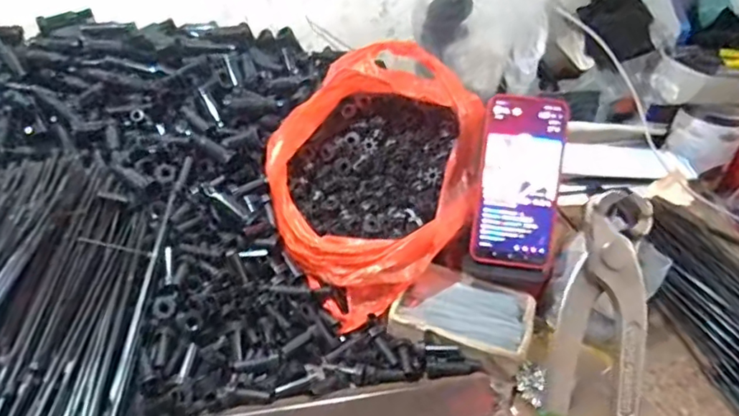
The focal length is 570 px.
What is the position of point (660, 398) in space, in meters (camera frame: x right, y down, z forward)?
(0.265, 0.173, 0.520)

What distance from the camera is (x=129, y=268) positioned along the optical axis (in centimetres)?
51.3

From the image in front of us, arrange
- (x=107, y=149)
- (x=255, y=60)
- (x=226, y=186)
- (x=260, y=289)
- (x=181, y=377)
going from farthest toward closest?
(x=255, y=60)
(x=107, y=149)
(x=226, y=186)
(x=260, y=289)
(x=181, y=377)

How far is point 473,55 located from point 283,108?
0.269 meters

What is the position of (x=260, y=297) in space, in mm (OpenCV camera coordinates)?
(-102, 83, 534)

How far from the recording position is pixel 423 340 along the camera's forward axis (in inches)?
20.78

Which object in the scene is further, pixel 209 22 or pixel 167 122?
pixel 209 22

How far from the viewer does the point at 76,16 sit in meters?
0.754

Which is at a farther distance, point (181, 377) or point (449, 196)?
point (449, 196)

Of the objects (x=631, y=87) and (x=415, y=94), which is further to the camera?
(x=631, y=87)

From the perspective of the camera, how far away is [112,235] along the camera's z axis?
1.749 ft

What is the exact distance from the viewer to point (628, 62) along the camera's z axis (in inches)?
32.42

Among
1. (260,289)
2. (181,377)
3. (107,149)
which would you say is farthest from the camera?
(107,149)

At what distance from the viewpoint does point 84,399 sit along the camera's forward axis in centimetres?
43.3

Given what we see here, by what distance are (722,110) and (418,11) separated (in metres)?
0.444

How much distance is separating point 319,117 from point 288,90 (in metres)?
0.096

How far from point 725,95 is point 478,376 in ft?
1.893

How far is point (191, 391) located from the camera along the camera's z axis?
473 mm

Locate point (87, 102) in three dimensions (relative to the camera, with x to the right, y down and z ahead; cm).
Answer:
(-35.2, -13.2, 71.3)

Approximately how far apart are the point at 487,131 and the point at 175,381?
366 millimetres

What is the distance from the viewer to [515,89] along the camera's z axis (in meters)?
0.808

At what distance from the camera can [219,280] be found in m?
0.534

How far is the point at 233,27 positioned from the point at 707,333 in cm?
67.1
